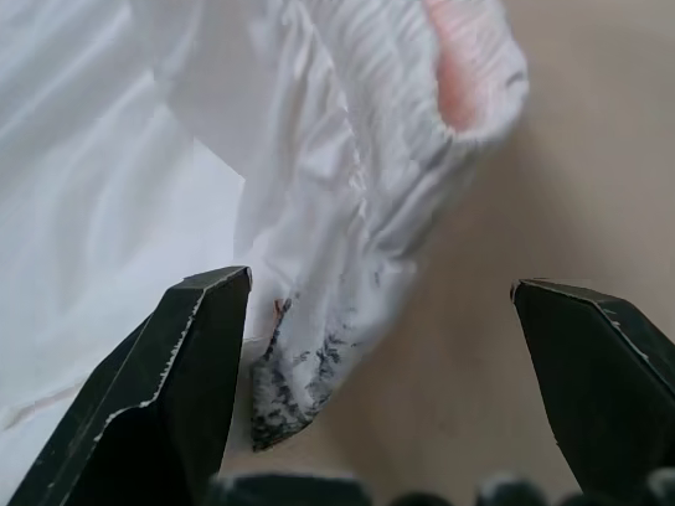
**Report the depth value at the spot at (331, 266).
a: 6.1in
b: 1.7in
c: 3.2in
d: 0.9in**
c

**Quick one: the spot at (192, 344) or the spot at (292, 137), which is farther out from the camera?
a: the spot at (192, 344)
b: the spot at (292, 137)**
b

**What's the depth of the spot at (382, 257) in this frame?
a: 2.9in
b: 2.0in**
a

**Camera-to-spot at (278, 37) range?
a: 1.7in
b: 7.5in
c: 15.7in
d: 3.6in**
d

